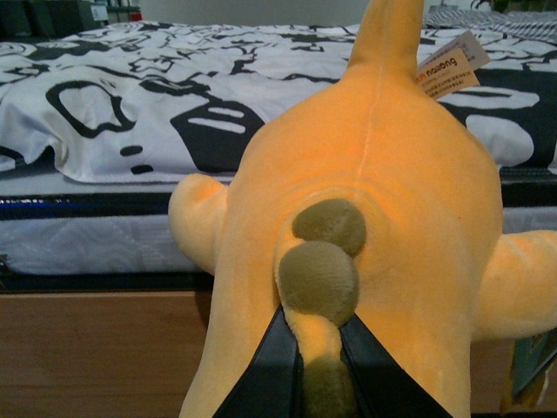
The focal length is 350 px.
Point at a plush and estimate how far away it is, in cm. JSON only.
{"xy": [373, 174], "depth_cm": 12.3}
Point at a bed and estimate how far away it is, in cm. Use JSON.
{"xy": [131, 114], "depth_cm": 28.2}
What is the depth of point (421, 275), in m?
0.107
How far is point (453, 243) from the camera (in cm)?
12.2
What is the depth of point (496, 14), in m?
1.189
